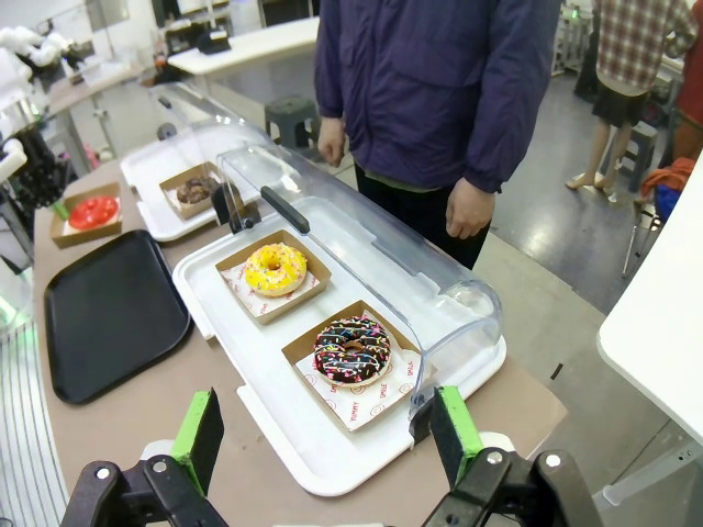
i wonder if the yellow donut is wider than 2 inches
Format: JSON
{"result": true}
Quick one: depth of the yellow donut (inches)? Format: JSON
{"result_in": 23.8}
